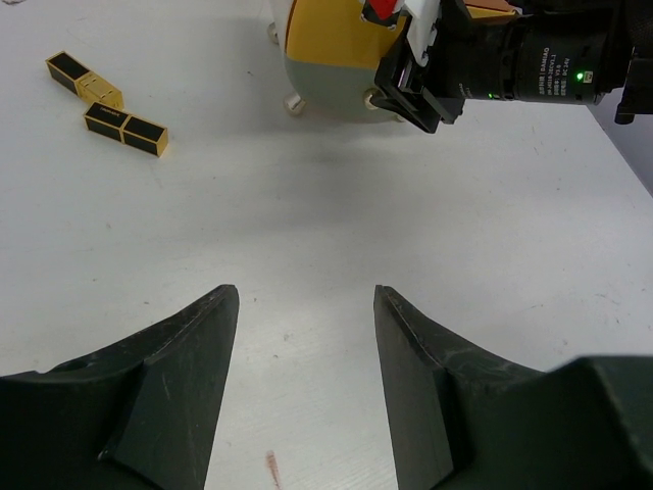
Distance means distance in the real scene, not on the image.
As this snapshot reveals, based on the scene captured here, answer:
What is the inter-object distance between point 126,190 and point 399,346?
0.358 metres

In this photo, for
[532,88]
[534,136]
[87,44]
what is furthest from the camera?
[534,136]

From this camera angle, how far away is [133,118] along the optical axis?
15.42 inches

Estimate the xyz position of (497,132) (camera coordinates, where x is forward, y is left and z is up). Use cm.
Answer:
(59.1, -26.5, 17.3)

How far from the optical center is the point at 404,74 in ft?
0.947

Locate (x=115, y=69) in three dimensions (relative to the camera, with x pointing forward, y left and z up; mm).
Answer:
(438, 224, 198)

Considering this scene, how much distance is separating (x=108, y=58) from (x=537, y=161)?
0.582 metres

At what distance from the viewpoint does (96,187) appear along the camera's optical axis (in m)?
0.375

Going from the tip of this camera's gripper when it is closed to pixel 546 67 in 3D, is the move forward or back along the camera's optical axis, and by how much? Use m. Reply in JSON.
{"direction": "forward", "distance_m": 0.103}

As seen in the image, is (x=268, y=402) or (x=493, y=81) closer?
(x=493, y=81)

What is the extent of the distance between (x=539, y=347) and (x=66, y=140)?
543 millimetres

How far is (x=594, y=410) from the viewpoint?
0.113 ft

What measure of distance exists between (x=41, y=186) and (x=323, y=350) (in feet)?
0.981

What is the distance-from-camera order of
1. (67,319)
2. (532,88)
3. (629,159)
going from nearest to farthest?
(532,88)
(67,319)
(629,159)

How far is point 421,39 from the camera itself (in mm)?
274

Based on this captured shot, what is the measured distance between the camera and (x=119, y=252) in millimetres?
357

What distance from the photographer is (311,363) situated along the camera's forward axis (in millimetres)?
365

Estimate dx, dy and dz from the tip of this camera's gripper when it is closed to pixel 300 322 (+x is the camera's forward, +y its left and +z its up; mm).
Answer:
(229, 12, -52)

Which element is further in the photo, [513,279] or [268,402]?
[513,279]

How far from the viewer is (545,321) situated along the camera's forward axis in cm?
46.6

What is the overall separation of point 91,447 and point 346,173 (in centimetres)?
43.3

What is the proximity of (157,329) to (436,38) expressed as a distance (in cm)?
28.8

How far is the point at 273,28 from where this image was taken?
532 mm

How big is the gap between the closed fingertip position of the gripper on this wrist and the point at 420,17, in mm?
215

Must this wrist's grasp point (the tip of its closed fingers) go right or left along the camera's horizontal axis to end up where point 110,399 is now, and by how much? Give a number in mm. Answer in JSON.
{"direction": "left", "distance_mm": 27}

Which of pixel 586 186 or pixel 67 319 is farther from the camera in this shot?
pixel 586 186

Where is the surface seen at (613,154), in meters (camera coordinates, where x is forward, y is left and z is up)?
(0.659, -0.491, 0.157)
